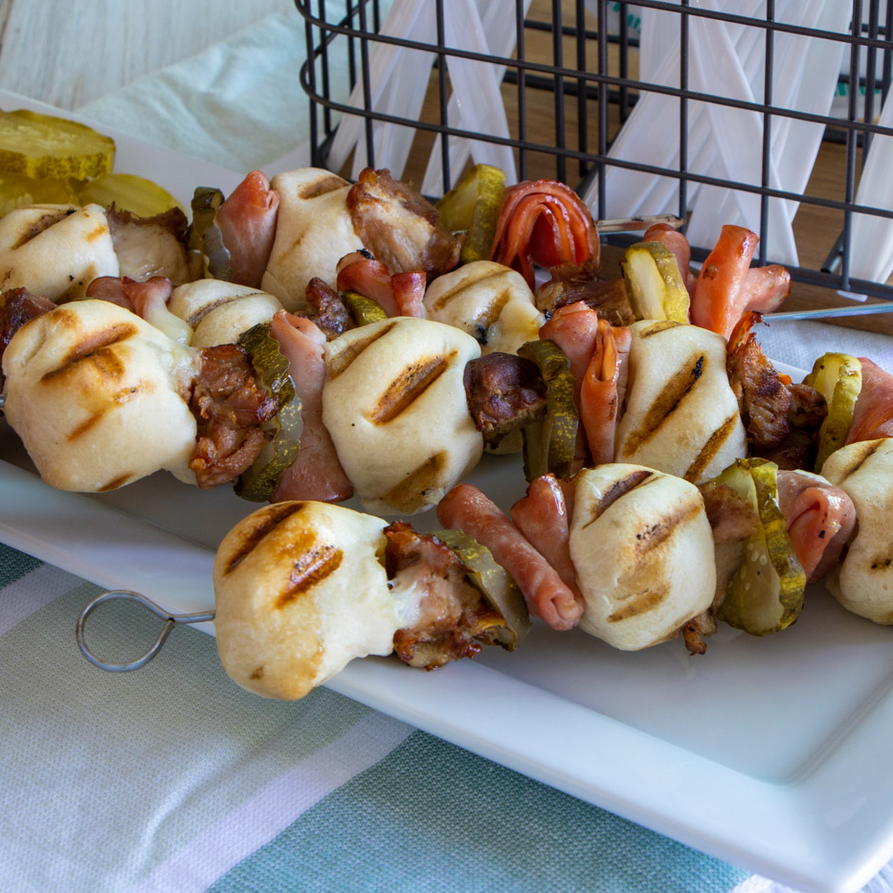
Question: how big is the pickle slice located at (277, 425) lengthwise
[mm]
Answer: 35

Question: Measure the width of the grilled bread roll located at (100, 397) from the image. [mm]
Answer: 36

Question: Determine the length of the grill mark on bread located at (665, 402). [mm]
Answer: 25

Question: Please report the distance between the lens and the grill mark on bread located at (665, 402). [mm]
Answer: 374

